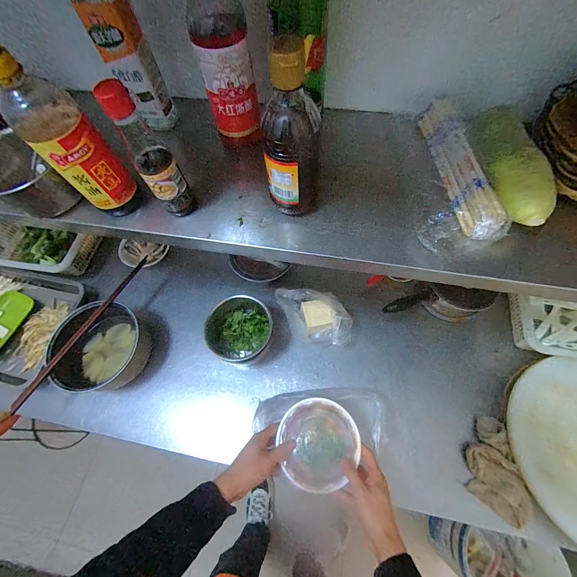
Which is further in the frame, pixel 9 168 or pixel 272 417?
pixel 272 417

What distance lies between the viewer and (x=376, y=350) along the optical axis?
71.3 cm

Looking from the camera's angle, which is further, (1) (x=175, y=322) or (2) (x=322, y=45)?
(1) (x=175, y=322)

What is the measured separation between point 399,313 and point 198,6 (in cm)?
68.8

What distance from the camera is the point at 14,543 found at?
1239mm

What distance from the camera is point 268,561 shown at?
108.8 centimetres

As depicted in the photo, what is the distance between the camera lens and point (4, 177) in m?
0.43

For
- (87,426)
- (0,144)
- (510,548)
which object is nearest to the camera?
(0,144)

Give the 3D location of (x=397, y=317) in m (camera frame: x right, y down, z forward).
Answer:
(0.283, 0.076, 0.736)

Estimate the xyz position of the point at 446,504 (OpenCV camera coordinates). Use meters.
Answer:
(0.325, 0.445, 0.585)

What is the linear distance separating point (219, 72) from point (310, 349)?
581mm

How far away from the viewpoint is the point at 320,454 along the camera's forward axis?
0.54 m

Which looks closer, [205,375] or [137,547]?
[137,547]

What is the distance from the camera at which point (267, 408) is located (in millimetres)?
611

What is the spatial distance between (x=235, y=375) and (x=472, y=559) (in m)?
1.13

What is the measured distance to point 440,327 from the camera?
744 millimetres

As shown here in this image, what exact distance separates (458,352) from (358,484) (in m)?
0.43

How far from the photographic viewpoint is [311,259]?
2.459ft

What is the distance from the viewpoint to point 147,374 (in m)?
0.71

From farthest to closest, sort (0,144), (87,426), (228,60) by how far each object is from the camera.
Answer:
(87,426)
(0,144)
(228,60)

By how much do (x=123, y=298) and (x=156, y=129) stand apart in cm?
47.3

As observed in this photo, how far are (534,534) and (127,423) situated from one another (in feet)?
4.38

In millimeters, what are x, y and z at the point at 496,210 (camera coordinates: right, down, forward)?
(255, -96, 348)
